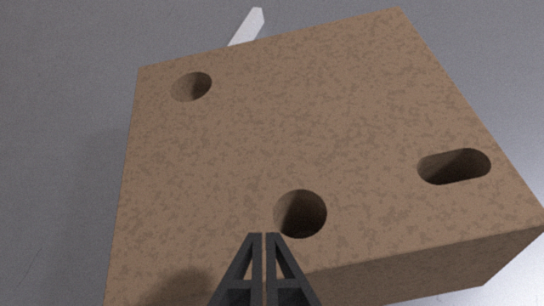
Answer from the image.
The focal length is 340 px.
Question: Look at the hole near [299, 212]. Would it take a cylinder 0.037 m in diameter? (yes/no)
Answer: no

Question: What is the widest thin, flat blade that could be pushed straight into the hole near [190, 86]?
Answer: approx. 0.022 m

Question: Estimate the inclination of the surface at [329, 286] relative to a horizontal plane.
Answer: approx. 90 degrees

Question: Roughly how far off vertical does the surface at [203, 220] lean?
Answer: approx. 90 degrees

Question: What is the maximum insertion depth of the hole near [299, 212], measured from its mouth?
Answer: approx. 0.037 m

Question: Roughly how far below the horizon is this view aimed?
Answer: approx. 52 degrees

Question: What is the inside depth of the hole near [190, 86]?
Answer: approx. 0.013 m

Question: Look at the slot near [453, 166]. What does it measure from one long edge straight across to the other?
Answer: approx. 0.013 m

